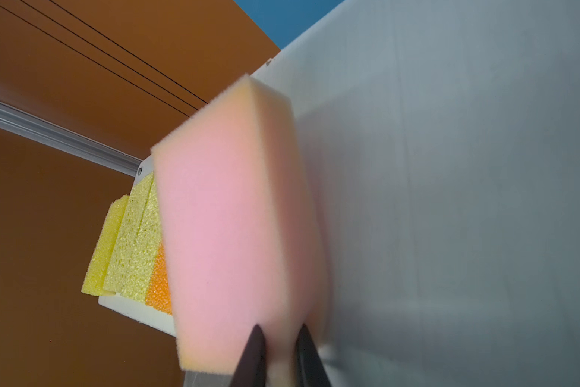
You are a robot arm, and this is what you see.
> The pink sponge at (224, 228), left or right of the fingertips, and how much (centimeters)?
left: 2.0
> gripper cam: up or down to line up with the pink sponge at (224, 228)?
up
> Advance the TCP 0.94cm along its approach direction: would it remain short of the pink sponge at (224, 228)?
yes
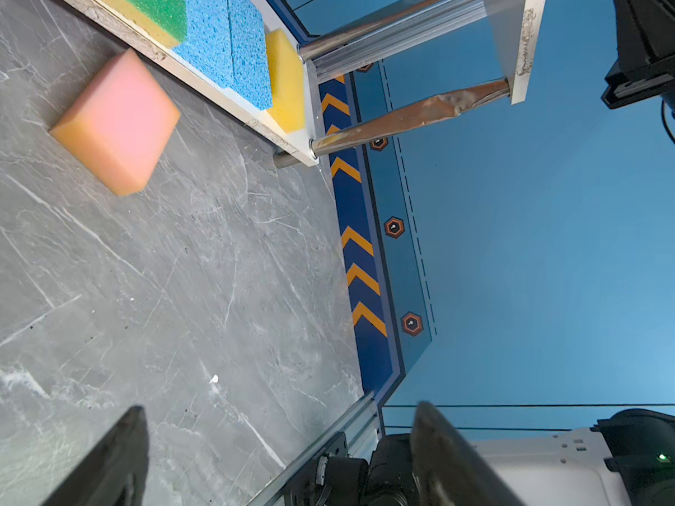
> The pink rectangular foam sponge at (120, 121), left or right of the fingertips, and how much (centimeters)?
left: 12.4
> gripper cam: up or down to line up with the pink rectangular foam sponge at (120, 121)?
up
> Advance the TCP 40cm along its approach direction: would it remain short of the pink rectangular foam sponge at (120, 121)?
no
